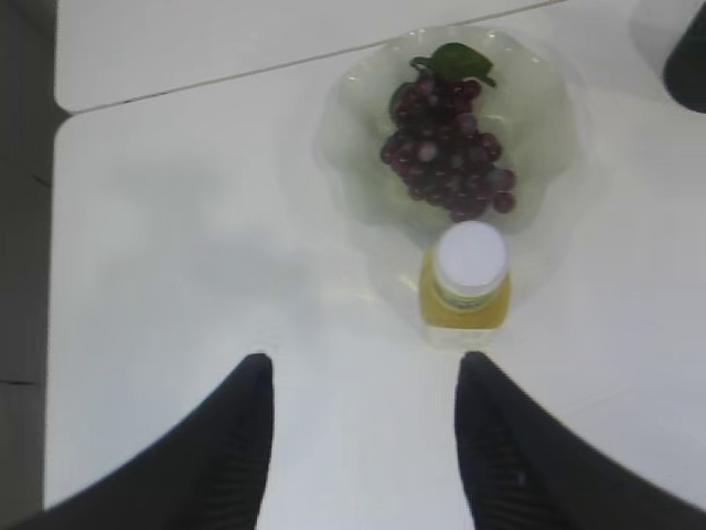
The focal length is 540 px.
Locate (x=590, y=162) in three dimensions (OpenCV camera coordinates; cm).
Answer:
(22.3, -7.9, 51.3)

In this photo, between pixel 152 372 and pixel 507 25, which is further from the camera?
pixel 507 25

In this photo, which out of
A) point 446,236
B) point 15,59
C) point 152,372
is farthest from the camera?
point 15,59

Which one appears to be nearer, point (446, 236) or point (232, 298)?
point (446, 236)

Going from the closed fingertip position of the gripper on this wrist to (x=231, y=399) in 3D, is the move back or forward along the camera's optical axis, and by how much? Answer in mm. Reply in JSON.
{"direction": "back", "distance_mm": 25}

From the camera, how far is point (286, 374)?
0.495 meters

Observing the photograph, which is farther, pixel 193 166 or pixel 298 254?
pixel 193 166

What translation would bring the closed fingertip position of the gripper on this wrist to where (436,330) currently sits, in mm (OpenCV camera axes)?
(56, 28, 264)

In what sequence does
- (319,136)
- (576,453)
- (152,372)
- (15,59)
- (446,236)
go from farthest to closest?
1. (15,59)
2. (319,136)
3. (152,372)
4. (446,236)
5. (576,453)

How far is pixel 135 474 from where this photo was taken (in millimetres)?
74

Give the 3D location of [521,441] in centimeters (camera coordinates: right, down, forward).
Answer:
(2.5, 2.9, 8.3)

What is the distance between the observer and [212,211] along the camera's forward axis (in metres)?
0.556

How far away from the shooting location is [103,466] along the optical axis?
496mm

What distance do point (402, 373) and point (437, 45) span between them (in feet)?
1.008

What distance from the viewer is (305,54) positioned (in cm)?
59.7

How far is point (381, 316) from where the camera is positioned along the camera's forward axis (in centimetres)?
49.8

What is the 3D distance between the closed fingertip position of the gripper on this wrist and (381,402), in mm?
372

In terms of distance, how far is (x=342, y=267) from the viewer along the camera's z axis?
0.518 metres

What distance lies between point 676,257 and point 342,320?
0.979 feet

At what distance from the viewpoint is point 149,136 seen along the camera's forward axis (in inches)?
23.41

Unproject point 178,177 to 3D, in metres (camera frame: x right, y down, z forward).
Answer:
(-0.185, -0.073, 0.574)

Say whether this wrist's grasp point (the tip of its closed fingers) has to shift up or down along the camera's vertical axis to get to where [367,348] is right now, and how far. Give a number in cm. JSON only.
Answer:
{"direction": "down", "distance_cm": 6.0}

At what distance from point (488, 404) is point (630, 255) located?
0.447m

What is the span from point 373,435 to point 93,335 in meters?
0.290

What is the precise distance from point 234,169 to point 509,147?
10.93 inches

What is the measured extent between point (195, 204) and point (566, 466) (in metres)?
0.527

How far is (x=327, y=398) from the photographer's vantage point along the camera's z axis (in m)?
0.484
